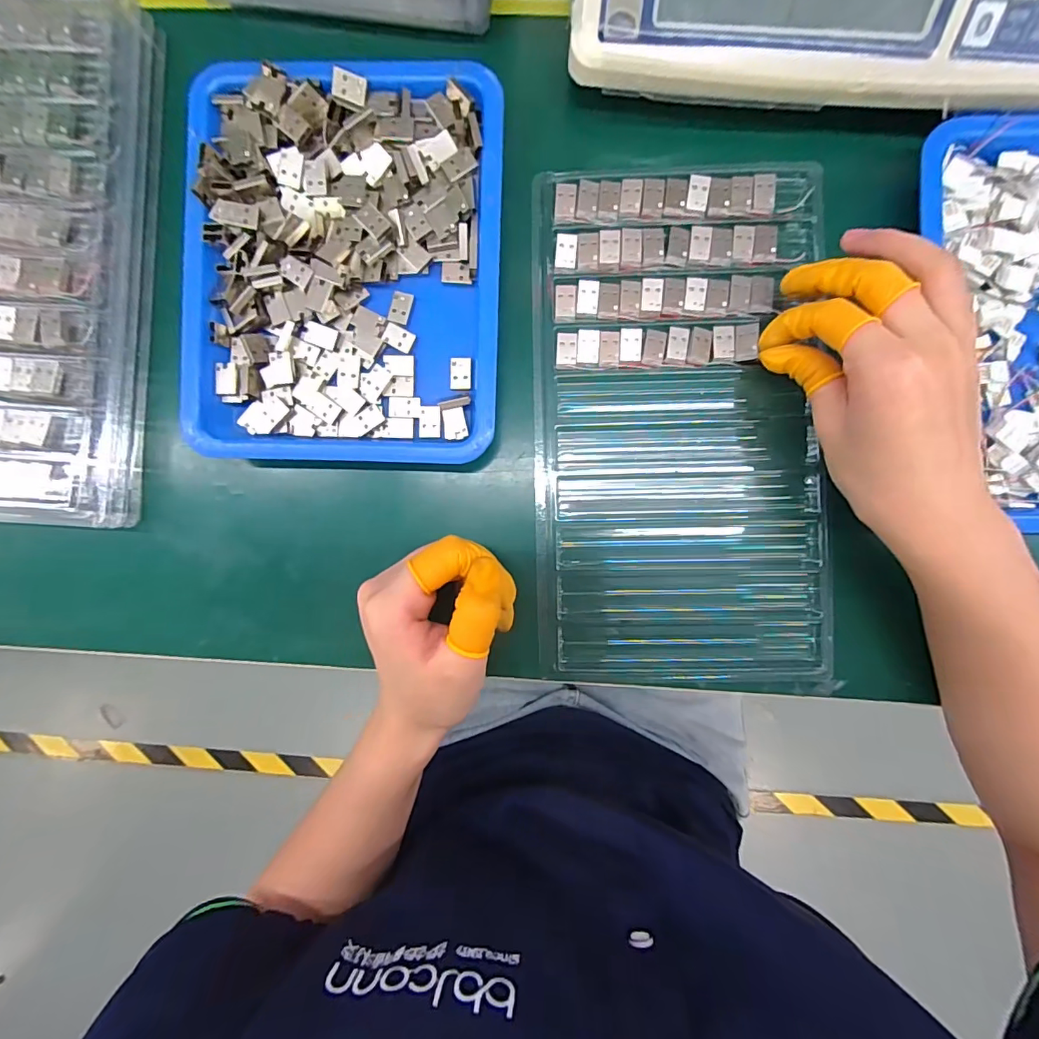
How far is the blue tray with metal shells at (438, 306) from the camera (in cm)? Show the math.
Edge pixels: (347, 62), (347, 464)
Real size ≈ 22.7 cm
Size in pixels = 464 - 62 = 402 px
Focal length ≈ 480 px
Depth = focal length · real size / size in pixels = 480 · 22.7 / 402 = 27.1 cm
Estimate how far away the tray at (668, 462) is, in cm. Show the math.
Edge pixels: (678, 168), (695, 688)
Real size ≈ 30.2 cm
Size in pixels = √((695 - 678)² + (688 - 168)²) = 520 px
Depth = focal length · real size / size in pixels = 480 · 30.2 / 520 = 27.9 cm
